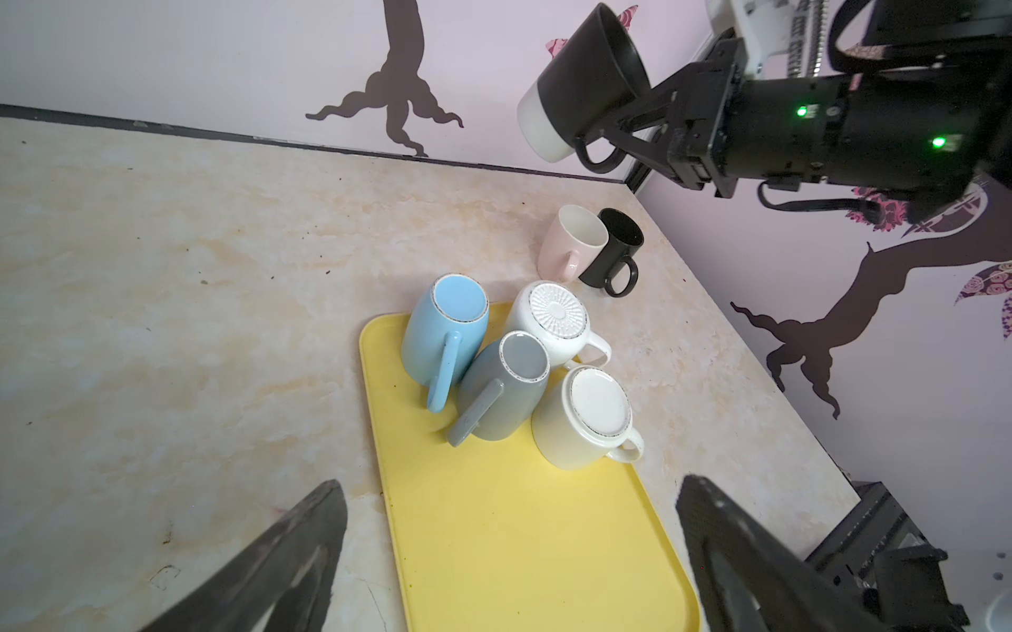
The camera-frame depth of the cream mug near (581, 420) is 0.340 meters.
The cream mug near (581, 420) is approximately 0.106 meters in width.
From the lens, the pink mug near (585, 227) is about 0.539 meters away.
